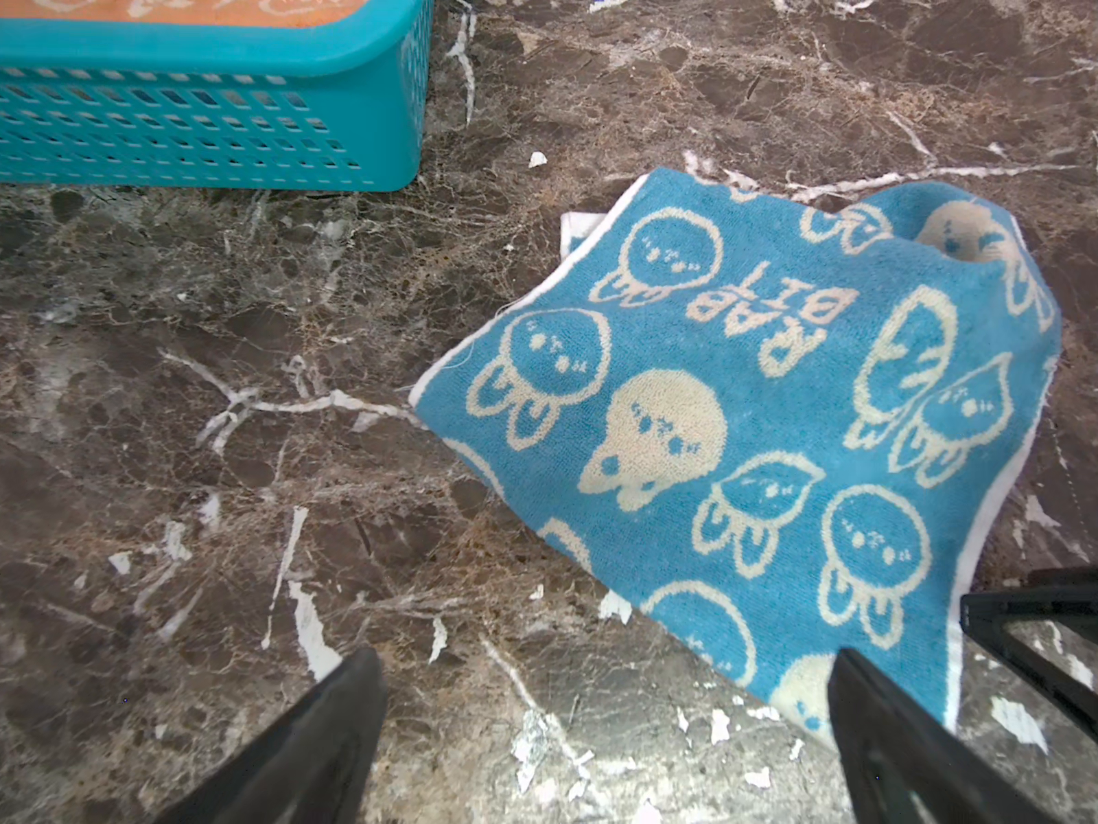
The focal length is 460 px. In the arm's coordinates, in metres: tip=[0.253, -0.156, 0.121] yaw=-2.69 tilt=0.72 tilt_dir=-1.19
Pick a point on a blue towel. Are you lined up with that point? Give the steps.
Blue towel: at (749, 407)
Going straight down, the gripper lands at: (579, 604)
Error right in the image ≈ 0.066 m
Error up in the image ≈ 0.074 m
Image right, in the arm's axes = (cos(yaw), sin(yaw)) = (cos(-2.69), sin(-2.69)) = (-0.900, -0.436)
Image up, in the arm's axes = (-sin(yaw), cos(yaw)) = (0.436, -0.900)
Move = error right × image right + error up × image up = 0.066 × (-0.900, -0.436) + 0.074 × (0.436, -0.900) = (-0.027, -0.095) m
New position = tip + move = (0.253, -0.156) + (-0.027, -0.095) = (0.226, -0.251) m
Distance to move = √((-0.027)² + (-0.095)²) = 0.099 m
Lined up (within 0.02 m)? 0.099 ≥ 0.02, so no
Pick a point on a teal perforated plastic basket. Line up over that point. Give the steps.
Teal perforated plastic basket: at (135, 104)
Going straight down, the gripper lands at: (579, 604)
Error right in the image ≈ -0.163 m
Error up in the image ≈ 0.168 m
Image right, in the arm's axes = (cos(yaw), sin(yaw)) = (cos(-2.69), sin(-2.69)) = (-0.900, -0.436)
Image up, in the arm's axes = (-sin(yaw), cos(yaw)) = (0.436, -0.900)
Move = error right × image right + error up × image up = -0.163 × (-0.900, -0.436) + 0.168 × (0.436, -0.900) = (0.220, -0.080) m
New position = tip + move = (0.253, -0.156) + (0.220, -0.080) = (0.473, -0.236) m
Distance to move = √(0.220² + (-0.080)²) = 0.234 m
Lined up before moving (within 0.02 m)? 0.234 ≥ 0.02, so no
